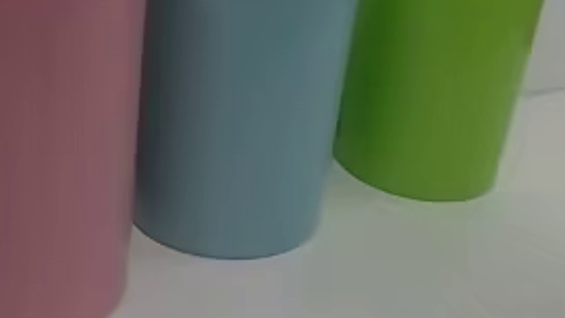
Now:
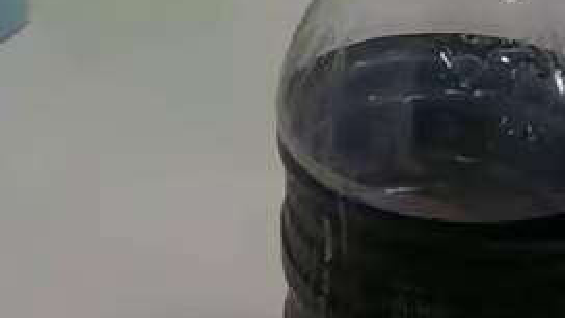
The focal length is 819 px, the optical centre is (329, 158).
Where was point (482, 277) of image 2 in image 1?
out of view
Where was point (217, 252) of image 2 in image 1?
out of view
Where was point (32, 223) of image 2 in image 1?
out of view
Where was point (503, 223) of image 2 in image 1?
out of view
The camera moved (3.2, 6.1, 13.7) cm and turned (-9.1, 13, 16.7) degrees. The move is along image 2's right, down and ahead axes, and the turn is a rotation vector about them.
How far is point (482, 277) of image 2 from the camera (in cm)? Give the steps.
Same point in image 1: out of view, so can't triangulate
Depth ≈ 13.6 cm
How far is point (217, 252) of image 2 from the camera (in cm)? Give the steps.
Same point in image 1: out of view, so can't triangulate
Depth ≈ 30.4 cm
